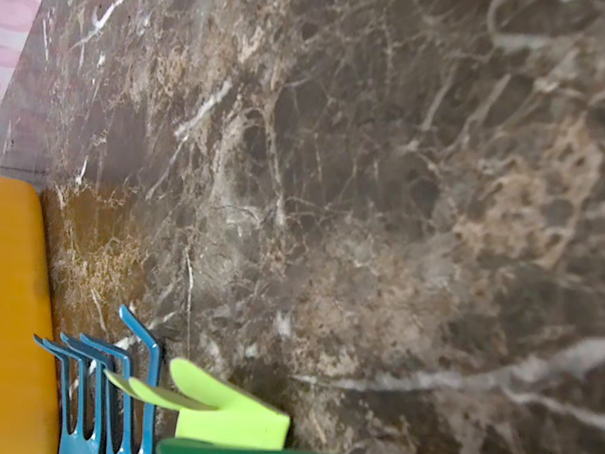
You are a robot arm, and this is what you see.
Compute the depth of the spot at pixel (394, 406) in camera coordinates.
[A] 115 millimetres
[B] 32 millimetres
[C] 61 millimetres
A
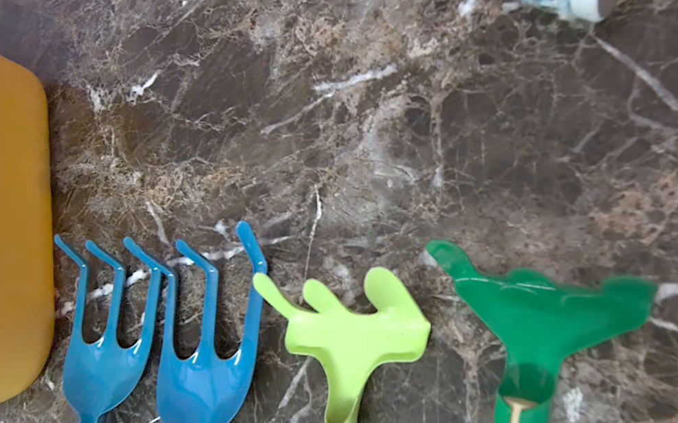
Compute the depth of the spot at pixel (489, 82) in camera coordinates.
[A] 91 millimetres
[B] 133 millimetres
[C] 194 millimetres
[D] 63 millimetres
C
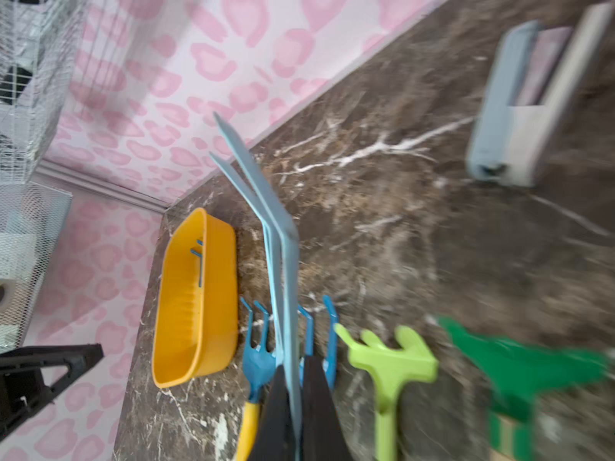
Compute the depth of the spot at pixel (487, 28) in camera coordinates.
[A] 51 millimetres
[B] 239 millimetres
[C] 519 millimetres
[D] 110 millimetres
B
